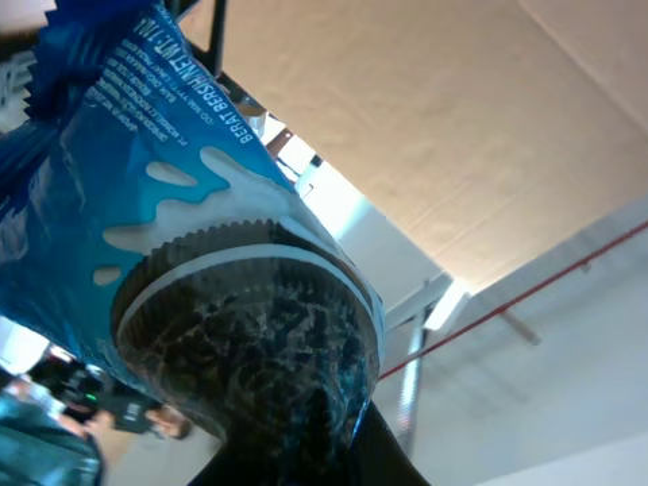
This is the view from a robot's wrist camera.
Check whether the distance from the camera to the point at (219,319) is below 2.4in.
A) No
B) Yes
A) No
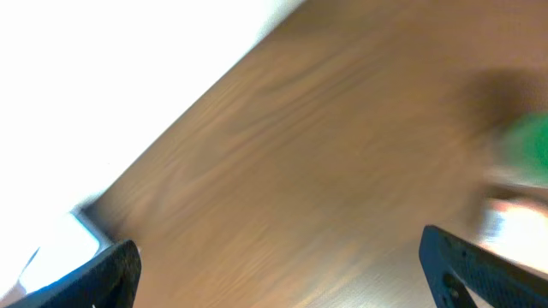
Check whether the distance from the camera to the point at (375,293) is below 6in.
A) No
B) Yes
A) No
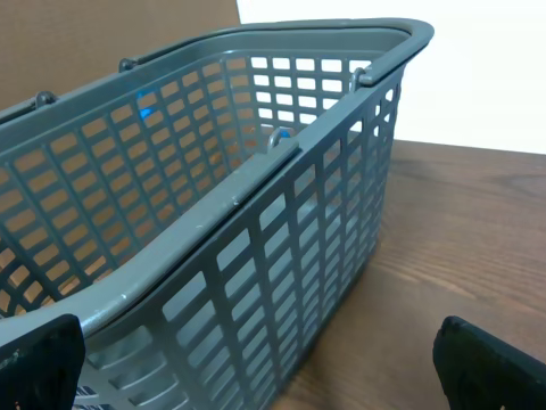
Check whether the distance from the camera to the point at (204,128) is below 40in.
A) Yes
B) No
A) Yes
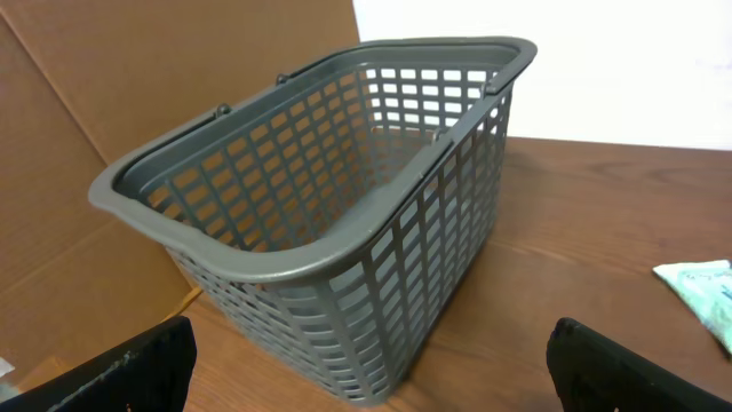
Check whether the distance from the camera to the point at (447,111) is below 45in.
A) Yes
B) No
A) Yes
